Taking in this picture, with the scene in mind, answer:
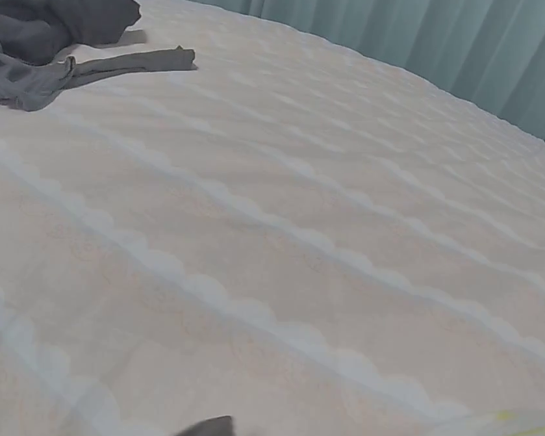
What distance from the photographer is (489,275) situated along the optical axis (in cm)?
22.0

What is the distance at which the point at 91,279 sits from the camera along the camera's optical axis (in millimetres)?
170

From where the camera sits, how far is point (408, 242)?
0.237 m

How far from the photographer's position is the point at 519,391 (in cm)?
13.8

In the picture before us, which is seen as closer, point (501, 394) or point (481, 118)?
point (501, 394)

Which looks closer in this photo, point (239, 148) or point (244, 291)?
point (244, 291)

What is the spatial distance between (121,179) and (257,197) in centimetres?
9.8

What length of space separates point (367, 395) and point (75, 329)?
13.6cm

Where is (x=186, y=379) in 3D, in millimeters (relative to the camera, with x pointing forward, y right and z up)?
(135, -39, -66)

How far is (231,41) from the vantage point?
64.3cm

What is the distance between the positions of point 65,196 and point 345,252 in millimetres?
190

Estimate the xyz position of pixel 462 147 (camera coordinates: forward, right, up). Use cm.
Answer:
(45.6, 28.3, 11.6)

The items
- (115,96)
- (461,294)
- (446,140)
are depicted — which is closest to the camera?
(461,294)

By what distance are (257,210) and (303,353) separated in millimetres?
114

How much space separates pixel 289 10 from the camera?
119.9 centimetres

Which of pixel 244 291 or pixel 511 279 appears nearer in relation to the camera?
pixel 244 291

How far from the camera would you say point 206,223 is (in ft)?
0.715

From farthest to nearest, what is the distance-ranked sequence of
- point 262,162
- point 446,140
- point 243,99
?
1. point 446,140
2. point 243,99
3. point 262,162

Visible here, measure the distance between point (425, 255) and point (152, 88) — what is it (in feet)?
1.135

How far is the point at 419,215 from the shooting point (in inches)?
10.65

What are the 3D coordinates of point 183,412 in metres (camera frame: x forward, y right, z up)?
(0.123, -0.039, -0.075)

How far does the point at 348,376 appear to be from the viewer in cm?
14.0

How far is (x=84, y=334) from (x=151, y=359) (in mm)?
35
